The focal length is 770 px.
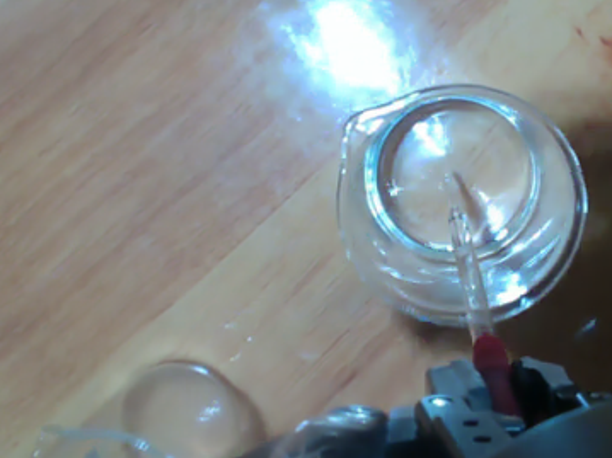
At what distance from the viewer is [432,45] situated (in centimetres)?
33.6

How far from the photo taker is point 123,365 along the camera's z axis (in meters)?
0.39

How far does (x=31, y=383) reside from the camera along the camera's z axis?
15.59 inches

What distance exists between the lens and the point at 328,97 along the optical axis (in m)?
0.35

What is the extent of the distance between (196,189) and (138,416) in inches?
4.62

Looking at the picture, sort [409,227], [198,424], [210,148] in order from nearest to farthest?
1. [409,227]
2. [210,148]
3. [198,424]

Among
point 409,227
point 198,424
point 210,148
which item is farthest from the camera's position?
point 198,424

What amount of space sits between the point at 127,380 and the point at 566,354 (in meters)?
0.21

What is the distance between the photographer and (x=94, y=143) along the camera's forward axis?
1.211ft

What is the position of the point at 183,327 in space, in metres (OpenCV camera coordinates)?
(-0.059, 0.048, 0.378)

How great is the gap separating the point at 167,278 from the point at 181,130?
2.80 inches

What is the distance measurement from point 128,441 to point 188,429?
3.1 cm

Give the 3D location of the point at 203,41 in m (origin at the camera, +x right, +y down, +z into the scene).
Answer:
(-0.046, -0.085, 0.352)

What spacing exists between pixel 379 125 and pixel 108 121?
12.8 centimetres

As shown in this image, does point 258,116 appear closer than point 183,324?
Yes

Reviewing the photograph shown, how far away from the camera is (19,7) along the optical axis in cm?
36.4

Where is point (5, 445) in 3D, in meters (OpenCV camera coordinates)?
(-0.150, 0.108, 0.404)

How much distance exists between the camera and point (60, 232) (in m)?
0.38

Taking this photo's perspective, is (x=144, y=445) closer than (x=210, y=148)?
No

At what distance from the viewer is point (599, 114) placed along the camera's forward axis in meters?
0.33

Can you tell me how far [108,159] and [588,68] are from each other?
0.22 meters

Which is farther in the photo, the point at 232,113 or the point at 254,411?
the point at 254,411

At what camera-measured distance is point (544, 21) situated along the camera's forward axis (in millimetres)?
327
